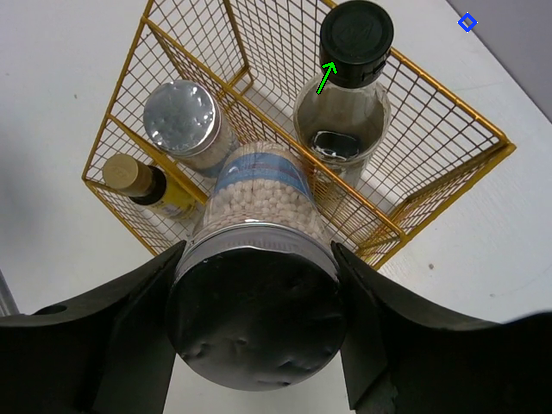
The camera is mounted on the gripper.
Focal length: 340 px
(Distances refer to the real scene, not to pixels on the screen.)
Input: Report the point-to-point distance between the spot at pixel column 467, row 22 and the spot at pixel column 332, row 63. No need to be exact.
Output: Approximately 16 inches.
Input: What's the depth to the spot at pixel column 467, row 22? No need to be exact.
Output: Approximately 17 inches.
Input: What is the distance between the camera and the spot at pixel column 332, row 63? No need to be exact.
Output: Approximately 6 inches.
